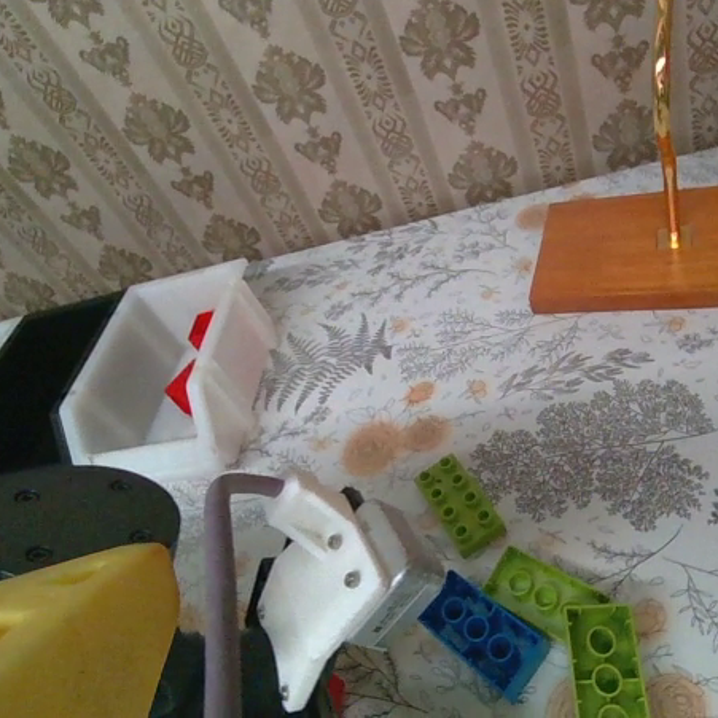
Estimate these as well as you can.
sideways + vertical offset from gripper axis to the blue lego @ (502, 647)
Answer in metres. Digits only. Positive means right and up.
[0.029, -0.203]
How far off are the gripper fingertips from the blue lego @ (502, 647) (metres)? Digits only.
0.252
